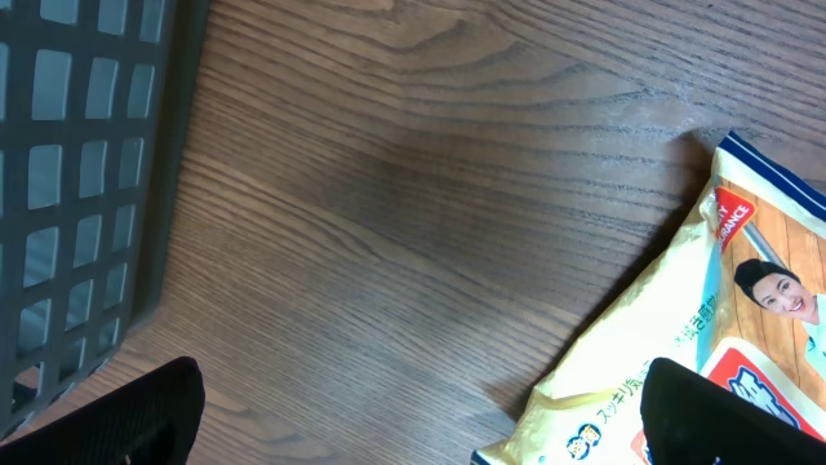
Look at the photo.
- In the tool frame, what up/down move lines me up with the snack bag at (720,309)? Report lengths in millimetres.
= down by 37
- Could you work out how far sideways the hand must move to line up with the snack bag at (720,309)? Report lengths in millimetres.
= right by 134
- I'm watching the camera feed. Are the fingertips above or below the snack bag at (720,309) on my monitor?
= Below.
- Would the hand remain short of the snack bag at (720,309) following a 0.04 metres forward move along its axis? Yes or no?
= Yes.
